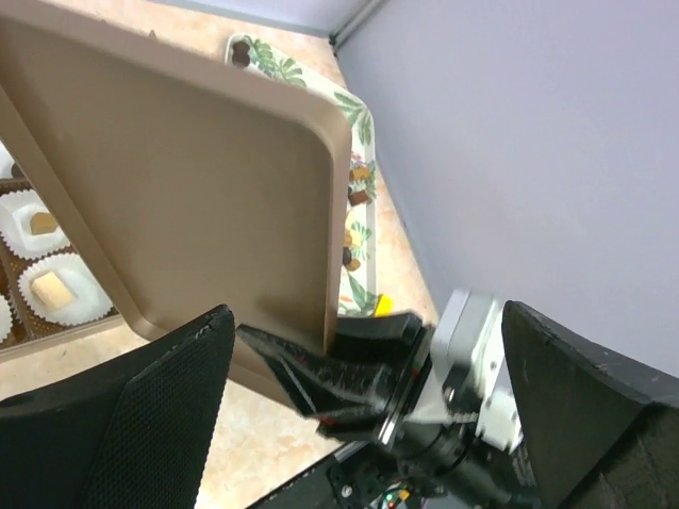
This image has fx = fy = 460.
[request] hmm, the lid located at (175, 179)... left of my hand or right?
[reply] left
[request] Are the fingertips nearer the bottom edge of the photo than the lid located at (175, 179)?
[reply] yes
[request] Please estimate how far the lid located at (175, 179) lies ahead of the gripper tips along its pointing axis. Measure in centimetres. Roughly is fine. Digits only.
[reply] 10
